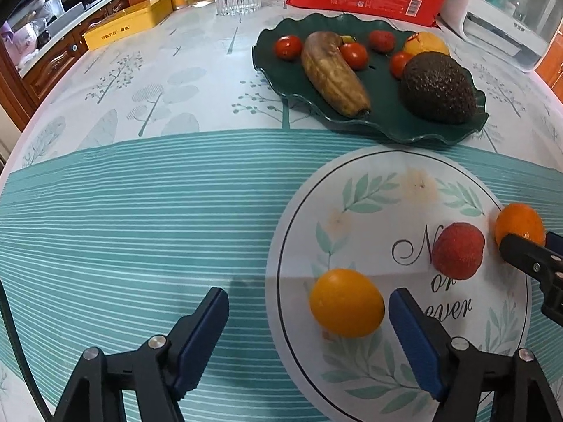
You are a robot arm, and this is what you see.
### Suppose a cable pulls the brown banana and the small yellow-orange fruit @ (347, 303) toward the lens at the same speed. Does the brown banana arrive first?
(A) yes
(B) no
B

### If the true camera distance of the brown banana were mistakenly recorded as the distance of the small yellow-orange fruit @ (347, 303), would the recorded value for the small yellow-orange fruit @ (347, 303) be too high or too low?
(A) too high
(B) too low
A

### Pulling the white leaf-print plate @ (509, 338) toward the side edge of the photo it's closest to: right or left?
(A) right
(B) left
A

